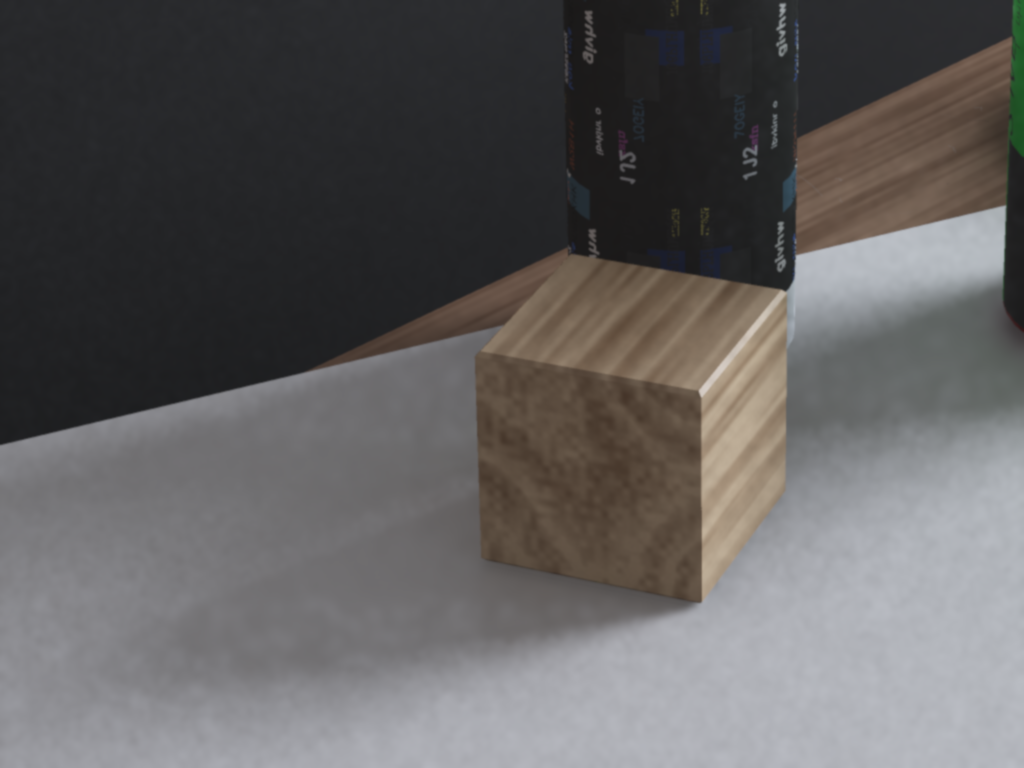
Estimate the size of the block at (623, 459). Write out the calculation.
Physical span ≈ 6.8 cm
Endpoints: (602, 583), (656, 269)
Apparent span = √((656 - 602)² + (583 - 269)²) = 319 px
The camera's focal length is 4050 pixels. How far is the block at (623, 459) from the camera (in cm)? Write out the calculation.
Distance = focal length · physical span / apparent span = 4050 · 6.8 / 319 = 86.3 cm
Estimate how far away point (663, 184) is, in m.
0.89
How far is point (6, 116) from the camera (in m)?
1.28
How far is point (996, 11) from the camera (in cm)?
164.9
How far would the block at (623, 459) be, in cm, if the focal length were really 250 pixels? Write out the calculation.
Distance = focal length · physical span / apparent span = 250 · 6.8 / 319 = 5.3 cm
